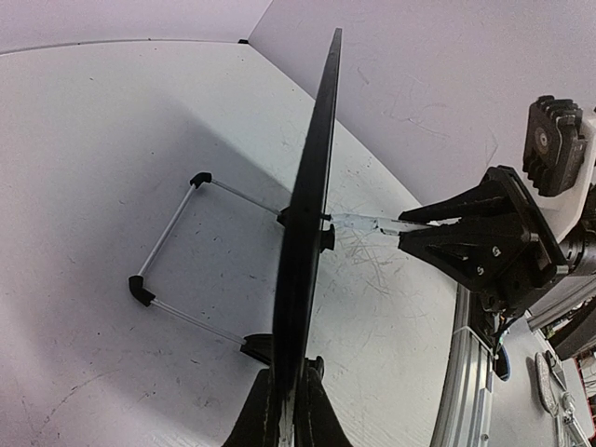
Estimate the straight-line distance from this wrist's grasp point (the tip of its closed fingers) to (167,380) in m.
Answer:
0.150

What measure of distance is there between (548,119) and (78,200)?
344 millimetres

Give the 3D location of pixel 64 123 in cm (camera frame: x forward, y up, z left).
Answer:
(27.4, 10.2, 24.4)

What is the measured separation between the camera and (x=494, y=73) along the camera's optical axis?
509 millimetres

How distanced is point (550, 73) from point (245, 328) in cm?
71.1

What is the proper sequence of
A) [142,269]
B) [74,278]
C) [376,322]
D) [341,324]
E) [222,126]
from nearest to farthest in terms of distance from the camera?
[74,278]
[142,269]
[341,324]
[376,322]
[222,126]

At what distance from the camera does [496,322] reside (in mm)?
488

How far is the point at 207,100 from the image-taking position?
45.3 centimetres

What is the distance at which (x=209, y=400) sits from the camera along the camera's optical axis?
20.3cm

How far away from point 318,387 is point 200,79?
51.6 cm

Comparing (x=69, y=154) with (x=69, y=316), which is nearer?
(x=69, y=316)

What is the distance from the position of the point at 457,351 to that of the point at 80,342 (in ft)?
1.541

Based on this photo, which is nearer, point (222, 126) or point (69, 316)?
point (69, 316)

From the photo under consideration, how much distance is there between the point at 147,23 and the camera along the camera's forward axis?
0.464 metres

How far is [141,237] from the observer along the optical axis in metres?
0.256

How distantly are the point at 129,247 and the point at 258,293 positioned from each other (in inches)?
4.90

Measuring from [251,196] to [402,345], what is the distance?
0.853 ft

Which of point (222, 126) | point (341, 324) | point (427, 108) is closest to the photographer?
point (341, 324)

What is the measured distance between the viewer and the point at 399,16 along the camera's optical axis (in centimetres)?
55.7

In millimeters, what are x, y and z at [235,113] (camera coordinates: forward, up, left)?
(472, 163, 86)

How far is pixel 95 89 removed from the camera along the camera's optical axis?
13.02 inches

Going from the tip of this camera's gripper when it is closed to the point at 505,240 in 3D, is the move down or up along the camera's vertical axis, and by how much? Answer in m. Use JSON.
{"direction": "up", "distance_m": 0.038}

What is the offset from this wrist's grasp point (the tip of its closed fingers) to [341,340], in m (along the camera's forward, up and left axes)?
(0.215, -0.075, -0.053)

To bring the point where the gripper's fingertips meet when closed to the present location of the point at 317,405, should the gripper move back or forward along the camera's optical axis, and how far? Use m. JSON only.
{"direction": "back", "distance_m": 0.024}

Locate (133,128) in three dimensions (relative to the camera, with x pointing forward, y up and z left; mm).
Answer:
(329, 103, 182)

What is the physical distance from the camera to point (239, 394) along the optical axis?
0.218 meters

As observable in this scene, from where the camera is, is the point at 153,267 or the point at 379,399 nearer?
the point at 153,267
